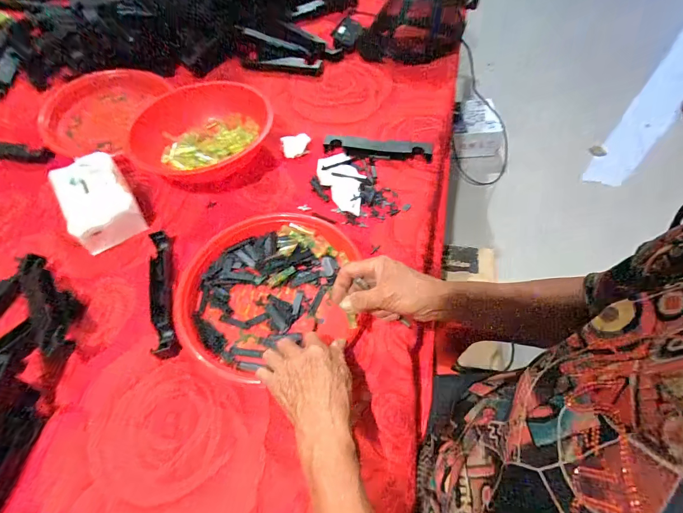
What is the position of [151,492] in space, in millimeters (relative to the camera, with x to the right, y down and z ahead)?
(-195, 242, 360)

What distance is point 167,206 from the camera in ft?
2.006

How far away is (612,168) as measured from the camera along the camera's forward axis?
1.453m

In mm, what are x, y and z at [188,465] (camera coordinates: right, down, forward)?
(-163, 223, 374)

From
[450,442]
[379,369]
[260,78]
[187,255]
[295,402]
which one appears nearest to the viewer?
[295,402]

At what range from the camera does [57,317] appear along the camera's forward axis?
0.477m

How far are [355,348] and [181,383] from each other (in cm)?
21.8

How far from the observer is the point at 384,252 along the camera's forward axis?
537mm

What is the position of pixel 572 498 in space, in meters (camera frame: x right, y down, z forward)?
(0.131, 0.137, 0.199)

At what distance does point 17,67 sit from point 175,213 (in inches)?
27.37

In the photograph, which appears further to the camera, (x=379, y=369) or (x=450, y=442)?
(x=379, y=369)

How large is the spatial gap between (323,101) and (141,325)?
0.560 m

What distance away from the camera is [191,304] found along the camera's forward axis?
0.476 meters

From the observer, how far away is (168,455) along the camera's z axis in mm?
381

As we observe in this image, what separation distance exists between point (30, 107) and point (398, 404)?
1133 millimetres

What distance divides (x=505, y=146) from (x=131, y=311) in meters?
1.356

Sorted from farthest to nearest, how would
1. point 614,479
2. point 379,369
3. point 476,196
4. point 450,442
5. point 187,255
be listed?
1. point 476,196
2. point 187,255
3. point 379,369
4. point 450,442
5. point 614,479

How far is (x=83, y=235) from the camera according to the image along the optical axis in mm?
513

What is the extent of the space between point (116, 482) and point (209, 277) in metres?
0.252

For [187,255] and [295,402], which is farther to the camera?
[187,255]

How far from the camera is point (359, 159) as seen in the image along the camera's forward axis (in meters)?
0.643

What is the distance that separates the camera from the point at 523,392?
276mm
